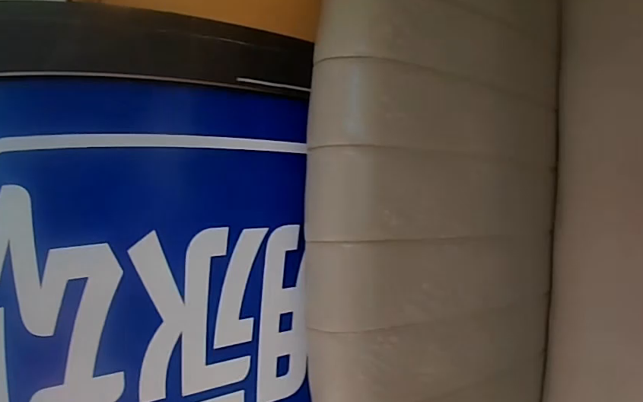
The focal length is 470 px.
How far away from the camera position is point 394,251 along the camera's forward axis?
0.592 meters

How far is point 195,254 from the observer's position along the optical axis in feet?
1.933

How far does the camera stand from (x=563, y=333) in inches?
31.01

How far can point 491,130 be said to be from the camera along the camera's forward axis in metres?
0.608

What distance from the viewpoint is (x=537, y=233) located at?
73.6cm

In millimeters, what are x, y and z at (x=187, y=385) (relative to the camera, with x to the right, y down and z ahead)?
(-193, 227, 574)

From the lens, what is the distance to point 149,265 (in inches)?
21.52

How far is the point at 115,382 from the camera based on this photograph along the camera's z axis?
51.6cm

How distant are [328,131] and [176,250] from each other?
0.245 m

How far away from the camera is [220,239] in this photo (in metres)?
0.609

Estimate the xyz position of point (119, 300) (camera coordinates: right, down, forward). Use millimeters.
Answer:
(-255, 103, 526)

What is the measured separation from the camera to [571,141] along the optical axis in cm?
77.5

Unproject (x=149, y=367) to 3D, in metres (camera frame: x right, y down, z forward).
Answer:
(-0.233, 0.191, 0.544)
